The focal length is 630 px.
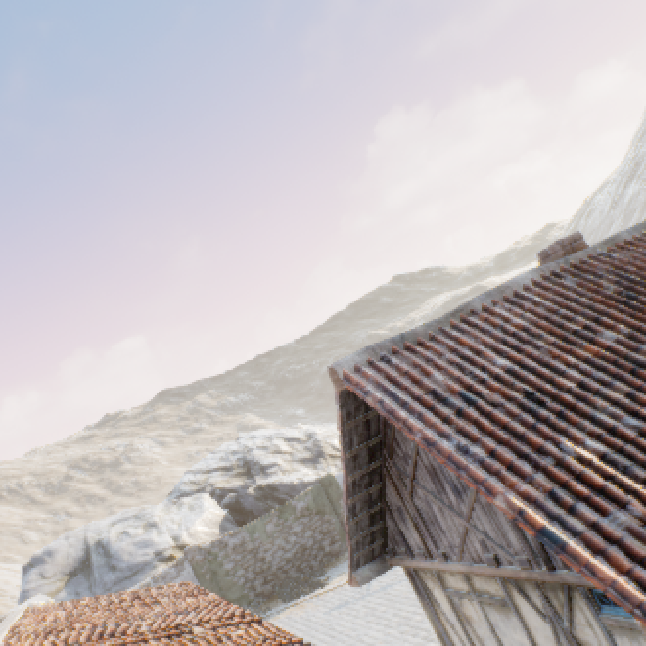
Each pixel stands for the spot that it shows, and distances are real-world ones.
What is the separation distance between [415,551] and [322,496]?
17.9 metres

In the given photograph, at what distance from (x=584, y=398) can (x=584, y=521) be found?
1685mm

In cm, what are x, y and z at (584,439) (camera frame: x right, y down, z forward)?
(249, 117, 628)

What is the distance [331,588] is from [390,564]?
12.8m

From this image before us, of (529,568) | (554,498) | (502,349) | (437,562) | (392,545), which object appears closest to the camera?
(554,498)

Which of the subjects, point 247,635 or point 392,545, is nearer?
point 247,635

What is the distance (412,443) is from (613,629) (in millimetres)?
2826

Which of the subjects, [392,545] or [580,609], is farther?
[392,545]

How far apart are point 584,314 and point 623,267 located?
1392 mm

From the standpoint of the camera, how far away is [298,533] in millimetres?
25367

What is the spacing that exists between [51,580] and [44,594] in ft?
3.05

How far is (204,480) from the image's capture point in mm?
34315

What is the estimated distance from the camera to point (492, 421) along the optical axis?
6637mm

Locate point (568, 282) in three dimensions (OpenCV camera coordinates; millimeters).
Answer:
(3253, -482, 8866)

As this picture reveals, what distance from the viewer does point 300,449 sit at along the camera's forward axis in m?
35.9

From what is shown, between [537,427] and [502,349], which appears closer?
[537,427]

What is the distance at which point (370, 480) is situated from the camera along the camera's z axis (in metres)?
8.86

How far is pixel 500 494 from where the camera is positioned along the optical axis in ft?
18.9

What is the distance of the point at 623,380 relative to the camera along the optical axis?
7045 millimetres

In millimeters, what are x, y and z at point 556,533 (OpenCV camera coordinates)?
(1929, 1790, 5347)

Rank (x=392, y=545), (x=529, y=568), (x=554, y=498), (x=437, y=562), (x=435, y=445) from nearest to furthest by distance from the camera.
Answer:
(x=554, y=498), (x=435, y=445), (x=529, y=568), (x=437, y=562), (x=392, y=545)

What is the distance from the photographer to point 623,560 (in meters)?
5.09

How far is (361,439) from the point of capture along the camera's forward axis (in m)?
8.33
